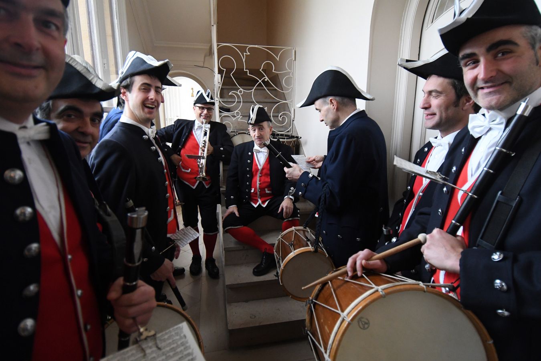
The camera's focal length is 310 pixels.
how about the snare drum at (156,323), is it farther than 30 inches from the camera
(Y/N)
Y
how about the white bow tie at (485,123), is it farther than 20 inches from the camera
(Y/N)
Y
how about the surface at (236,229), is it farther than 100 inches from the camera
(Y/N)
N
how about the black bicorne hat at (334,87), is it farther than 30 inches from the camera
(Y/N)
Y
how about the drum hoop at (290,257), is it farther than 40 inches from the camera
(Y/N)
Y
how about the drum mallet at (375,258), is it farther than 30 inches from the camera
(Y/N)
Y
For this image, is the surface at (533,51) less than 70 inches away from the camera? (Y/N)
Y
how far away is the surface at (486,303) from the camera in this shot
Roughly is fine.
about 29 inches
